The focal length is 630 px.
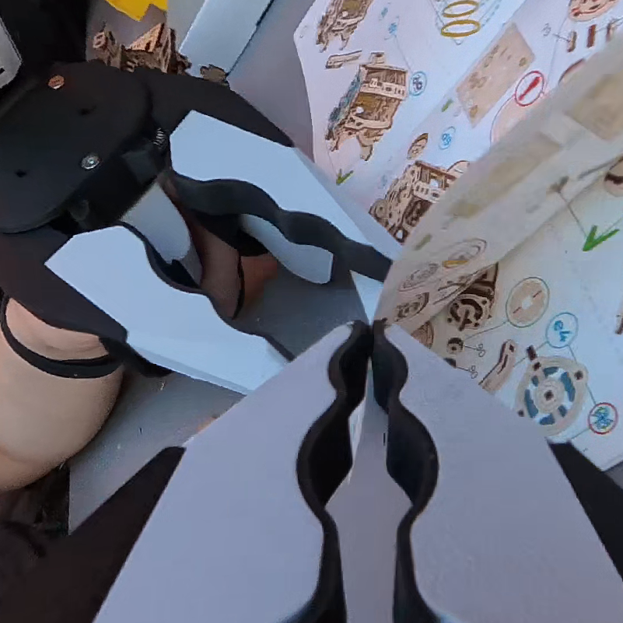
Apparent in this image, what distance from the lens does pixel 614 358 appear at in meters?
0.14

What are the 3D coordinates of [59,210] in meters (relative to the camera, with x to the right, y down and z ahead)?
(-0.078, -0.030, 0.215)

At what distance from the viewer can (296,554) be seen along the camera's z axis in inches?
2.97

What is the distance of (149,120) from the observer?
229 millimetres

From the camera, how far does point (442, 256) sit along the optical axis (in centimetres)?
15.2

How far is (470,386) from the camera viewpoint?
0.349ft

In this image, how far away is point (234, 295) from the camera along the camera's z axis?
28.7 centimetres

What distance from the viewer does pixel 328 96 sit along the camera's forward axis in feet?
1.02

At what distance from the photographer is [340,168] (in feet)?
0.91

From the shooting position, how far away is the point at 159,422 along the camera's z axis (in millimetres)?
380
